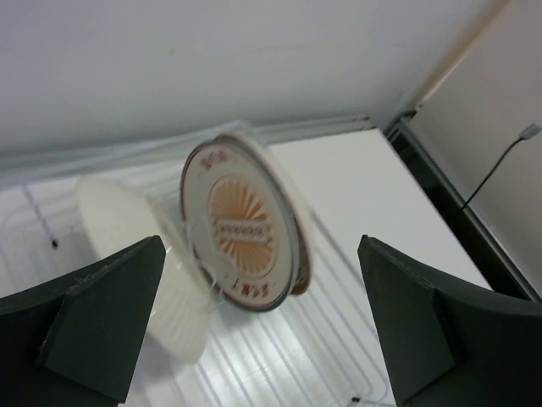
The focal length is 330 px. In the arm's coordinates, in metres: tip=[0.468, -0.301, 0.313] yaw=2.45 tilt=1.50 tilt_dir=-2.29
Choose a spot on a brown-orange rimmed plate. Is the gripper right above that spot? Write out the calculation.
Brown-orange rimmed plate: pixel (302, 275)
Spot straight below the gripper: (196, 342)
Error right in the image ≈ 0.094 m
Error up in the image ≈ 0.064 m
Image right, in the arm's axes = (cos(yaw), sin(yaw)) = (cos(2.45), sin(2.45)) = (-0.770, 0.638)
Image up, in the arm's axes = (-sin(yaw), cos(yaw)) = (-0.638, -0.770)
Move = error right * image right + error up * image up = 0.094 * (-0.770, 0.638) + 0.064 * (-0.638, -0.770) = (-0.113, 0.011) m
Target = tip + move = (0.468, -0.301) + (-0.113, 0.011) = (0.355, -0.290) m
Length of the move = sqrt((-0.113)^2 + 0.011^2) = 0.114 m
Lined up (within 0.02 m)? 0.114 >= 0.02, so no
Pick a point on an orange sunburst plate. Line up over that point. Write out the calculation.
Orange sunburst plate: pixel (241, 225)
Spot straight below the gripper: (196, 342)
Error right in the image ≈ 0.037 m
Error up in the image ≈ 0.133 m
Image right, in the arm's axes = (cos(yaw), sin(yaw)) = (cos(2.45), sin(2.45)) = (-0.770, 0.638)
Image up, in the arm's axes = (-sin(yaw), cos(yaw)) = (-0.638, -0.770)
Move = error right * image right + error up * image up = 0.037 * (-0.770, 0.638) + 0.133 * (-0.638, -0.770) = (-0.113, -0.079) m
Target = tip + move = (0.468, -0.301) + (-0.113, -0.079) = (0.355, -0.380) m
Length of the move = sqrt((-0.113)^2 + (-0.079)^2) = 0.138 m
Lined up before moving (within 0.02 m)? 0.138 >= 0.02, so no
